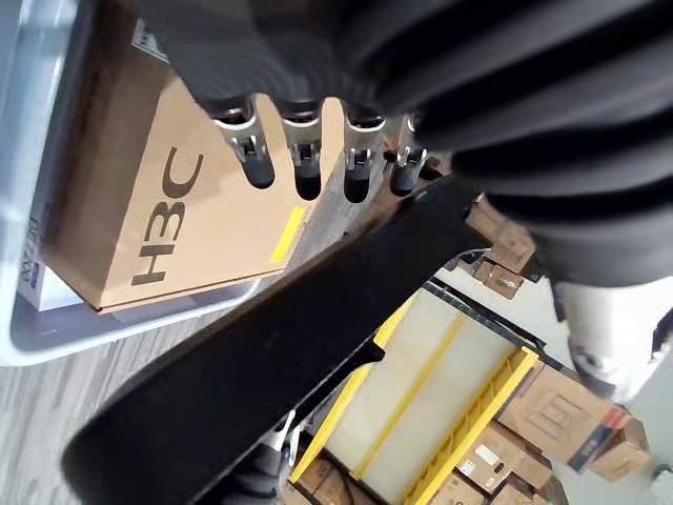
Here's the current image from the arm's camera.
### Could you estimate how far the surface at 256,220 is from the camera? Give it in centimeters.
38.1 cm

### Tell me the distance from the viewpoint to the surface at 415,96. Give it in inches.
2.6 in

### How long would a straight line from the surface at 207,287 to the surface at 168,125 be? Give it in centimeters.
18.6 cm

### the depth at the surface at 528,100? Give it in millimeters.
55 mm

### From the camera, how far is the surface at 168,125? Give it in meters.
0.252 m

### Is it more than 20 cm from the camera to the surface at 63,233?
yes

